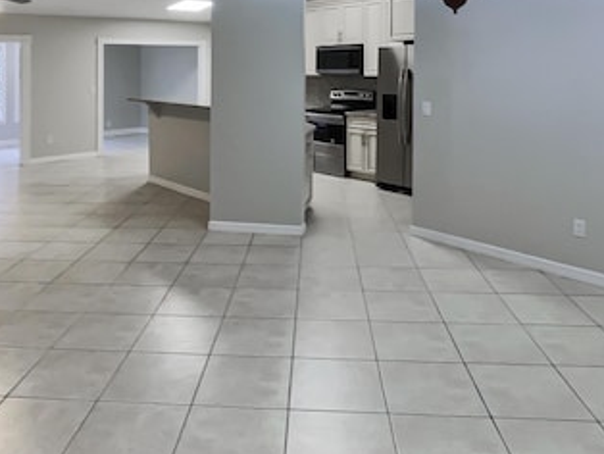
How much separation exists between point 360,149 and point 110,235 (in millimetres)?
3813

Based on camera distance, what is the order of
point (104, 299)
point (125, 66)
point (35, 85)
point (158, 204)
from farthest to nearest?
point (125, 66) > point (35, 85) > point (158, 204) > point (104, 299)

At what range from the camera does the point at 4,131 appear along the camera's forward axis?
1320 centimetres

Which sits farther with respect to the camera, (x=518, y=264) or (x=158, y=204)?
(x=158, y=204)

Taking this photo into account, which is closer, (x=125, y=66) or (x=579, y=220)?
(x=579, y=220)

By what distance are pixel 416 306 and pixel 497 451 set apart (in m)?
1.61

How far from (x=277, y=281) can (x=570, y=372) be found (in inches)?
76.7

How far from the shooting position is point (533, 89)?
484cm

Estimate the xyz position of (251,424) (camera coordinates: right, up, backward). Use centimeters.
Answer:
(-19, -74, -277)

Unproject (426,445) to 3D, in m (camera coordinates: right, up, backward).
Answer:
(0.44, -0.77, -2.64)

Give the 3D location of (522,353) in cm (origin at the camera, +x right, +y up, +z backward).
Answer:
(105, -59, -351)

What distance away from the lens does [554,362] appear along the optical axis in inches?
134

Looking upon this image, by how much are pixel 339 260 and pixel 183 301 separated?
53.9 inches

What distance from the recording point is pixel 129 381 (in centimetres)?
313

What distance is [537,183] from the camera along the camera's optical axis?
4935 mm

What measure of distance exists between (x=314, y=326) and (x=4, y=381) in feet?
5.06

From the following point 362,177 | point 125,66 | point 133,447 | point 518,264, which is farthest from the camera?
point 125,66

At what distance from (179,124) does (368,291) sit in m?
4.19

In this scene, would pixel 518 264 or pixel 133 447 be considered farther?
pixel 518 264

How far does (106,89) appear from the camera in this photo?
46.7 ft

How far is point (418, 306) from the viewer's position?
13.7ft

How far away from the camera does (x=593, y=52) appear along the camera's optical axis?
4.50 meters

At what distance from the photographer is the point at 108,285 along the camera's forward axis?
4.56 m
